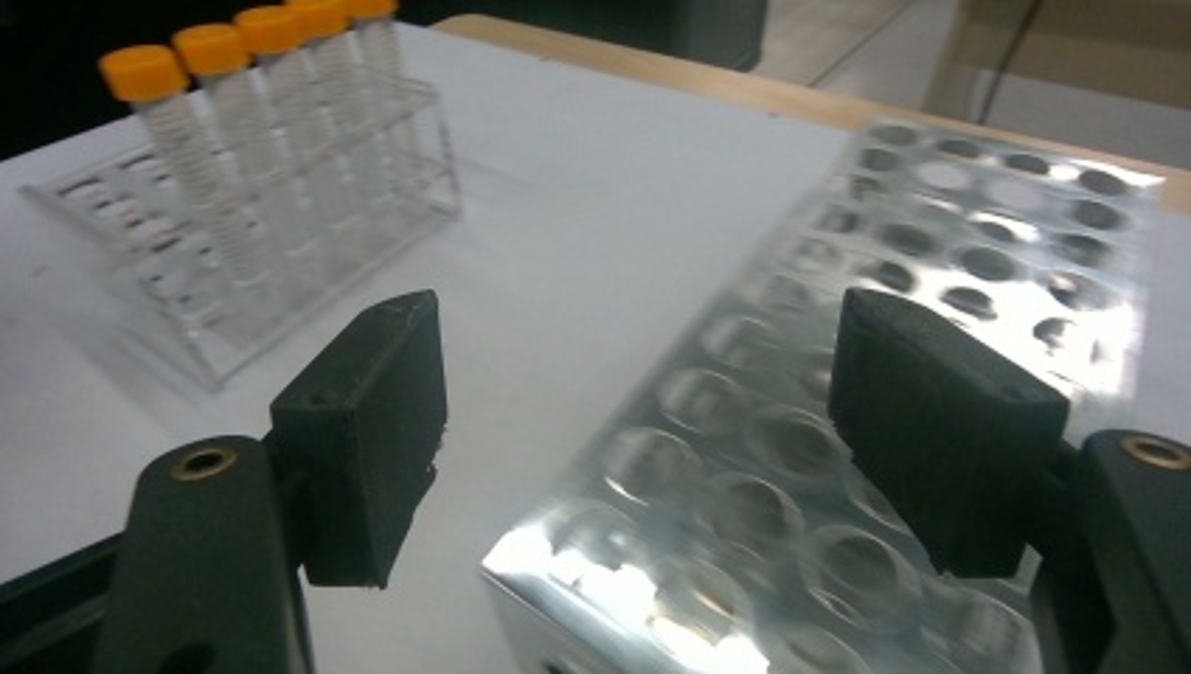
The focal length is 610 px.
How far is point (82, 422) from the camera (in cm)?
24.7
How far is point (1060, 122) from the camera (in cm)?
170.7
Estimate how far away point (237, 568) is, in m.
0.053
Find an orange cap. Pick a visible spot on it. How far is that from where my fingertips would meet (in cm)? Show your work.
Where the fingertips would meet: at (643, 372), depth ≈ 11.2 cm
Orange cap: at (141, 71), depth ≈ 19.9 cm
Forward = object depth − fingertip depth = 19.9 − 11.2 = 8.7 cm
Right of the fingertips ≈ -15.7 cm
Down from the fingertips ≈ -9.3 cm
Distance = √(forward² + right² + down²) = √(8.7² + (-15.7)² + (-9.3)²) = 20.2 cm
